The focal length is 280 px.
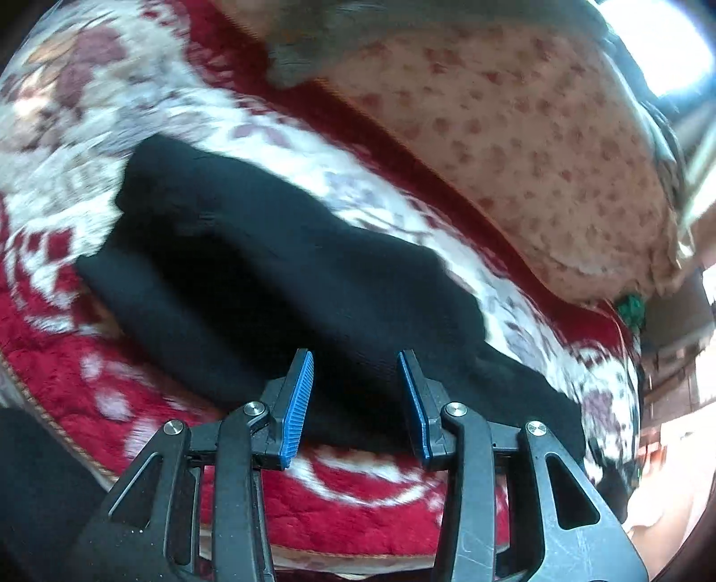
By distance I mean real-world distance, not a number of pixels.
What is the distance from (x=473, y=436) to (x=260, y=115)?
0.36 metres

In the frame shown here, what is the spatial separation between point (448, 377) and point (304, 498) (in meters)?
0.13

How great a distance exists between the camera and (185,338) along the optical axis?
118mm

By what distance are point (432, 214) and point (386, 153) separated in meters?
0.12

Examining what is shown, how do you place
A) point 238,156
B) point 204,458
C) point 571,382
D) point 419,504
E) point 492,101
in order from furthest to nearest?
point 571,382 → point 492,101 → point 238,156 → point 419,504 → point 204,458

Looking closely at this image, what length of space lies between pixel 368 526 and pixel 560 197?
0.61 meters

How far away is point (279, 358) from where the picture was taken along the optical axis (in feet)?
0.44

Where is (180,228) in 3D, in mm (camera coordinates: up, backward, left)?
(33, -116, 87)

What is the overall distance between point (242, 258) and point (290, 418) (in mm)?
79

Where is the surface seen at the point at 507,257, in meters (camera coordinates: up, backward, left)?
(0.067, -0.459, -0.287)

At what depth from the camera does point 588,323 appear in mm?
500

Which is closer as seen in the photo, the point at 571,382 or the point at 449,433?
the point at 449,433

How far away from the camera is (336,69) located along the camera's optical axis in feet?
1.02

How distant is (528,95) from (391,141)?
280 millimetres

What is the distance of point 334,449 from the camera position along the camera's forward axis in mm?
156

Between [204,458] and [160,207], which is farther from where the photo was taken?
[160,207]

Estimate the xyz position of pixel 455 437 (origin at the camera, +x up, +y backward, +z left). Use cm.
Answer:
(-4.2, -6.8, -2.9)

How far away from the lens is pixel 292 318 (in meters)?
0.13

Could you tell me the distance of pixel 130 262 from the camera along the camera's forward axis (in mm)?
116

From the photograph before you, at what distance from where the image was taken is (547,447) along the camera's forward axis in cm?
5.5

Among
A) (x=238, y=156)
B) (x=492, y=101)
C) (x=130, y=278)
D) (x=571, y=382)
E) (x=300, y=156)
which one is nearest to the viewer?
(x=130, y=278)

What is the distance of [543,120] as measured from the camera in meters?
0.34

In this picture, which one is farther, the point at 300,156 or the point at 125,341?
the point at 300,156
